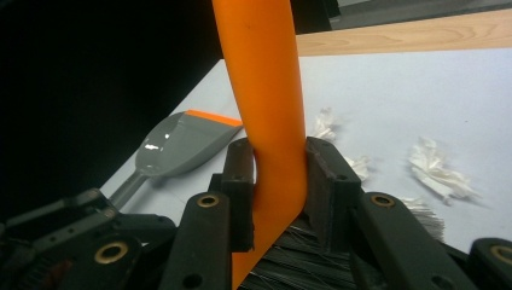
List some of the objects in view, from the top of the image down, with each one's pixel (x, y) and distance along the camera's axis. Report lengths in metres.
crumpled white paper: [325, 125]; 0.282 m
crumpled white paper: [428, 162]; 0.208 m

